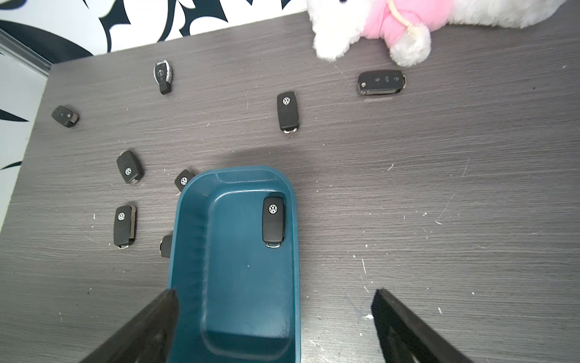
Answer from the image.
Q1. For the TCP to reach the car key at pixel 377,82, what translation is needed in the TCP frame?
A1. right by 14.8 cm, up by 7.7 cm and forward by 28.9 cm

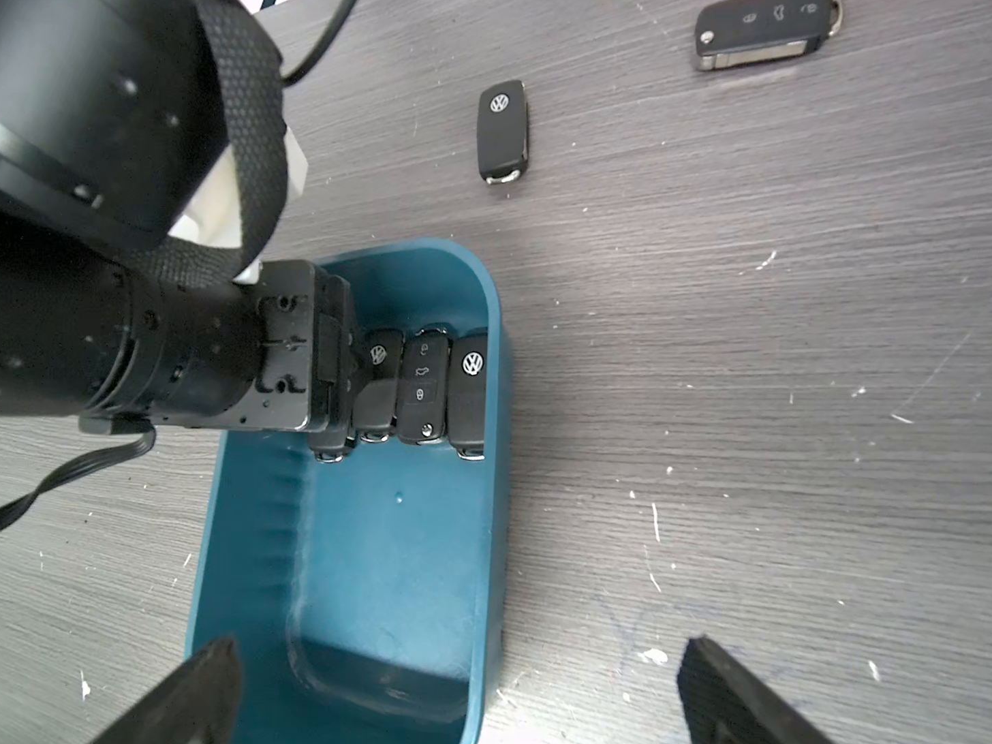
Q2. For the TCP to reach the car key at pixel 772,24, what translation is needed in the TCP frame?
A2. right by 16.0 cm, up by 14.6 cm and forward by 24.5 cm

